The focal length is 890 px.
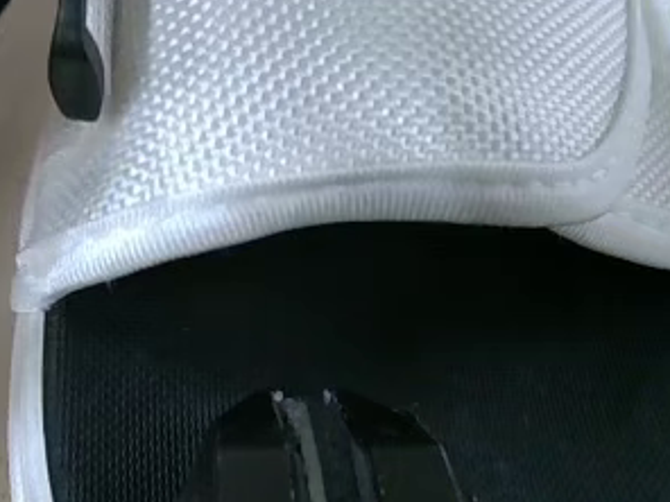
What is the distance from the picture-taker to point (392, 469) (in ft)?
0.229

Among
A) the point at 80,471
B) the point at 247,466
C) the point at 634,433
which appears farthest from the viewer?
the point at 634,433

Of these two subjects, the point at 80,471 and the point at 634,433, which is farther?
the point at 634,433

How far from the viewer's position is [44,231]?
3.98 inches

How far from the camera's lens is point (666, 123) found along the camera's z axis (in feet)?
0.428

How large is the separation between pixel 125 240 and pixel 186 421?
0.87 inches

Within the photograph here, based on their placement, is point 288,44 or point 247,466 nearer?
point 247,466

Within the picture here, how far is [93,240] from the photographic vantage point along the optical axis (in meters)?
0.096

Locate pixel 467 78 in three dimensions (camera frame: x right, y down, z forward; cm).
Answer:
(1.4, -1.8, 9.9)

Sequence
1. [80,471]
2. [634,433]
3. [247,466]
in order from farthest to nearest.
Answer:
[634,433], [80,471], [247,466]

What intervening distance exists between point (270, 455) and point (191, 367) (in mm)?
33

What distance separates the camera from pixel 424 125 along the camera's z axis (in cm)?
9.8

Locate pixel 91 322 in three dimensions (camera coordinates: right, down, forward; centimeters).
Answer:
(-2.9, 0.8, 10.2)

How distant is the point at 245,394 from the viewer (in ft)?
0.324

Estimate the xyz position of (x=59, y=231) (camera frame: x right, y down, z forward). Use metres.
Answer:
(-0.031, -0.002, 0.099)

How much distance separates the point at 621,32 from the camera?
125mm

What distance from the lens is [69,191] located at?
9.9 cm

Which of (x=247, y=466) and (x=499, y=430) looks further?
(x=499, y=430)

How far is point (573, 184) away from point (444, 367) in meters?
0.027

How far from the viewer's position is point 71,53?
9.3 centimetres

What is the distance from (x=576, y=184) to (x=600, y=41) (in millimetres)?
23

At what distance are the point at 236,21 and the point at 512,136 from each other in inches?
1.26
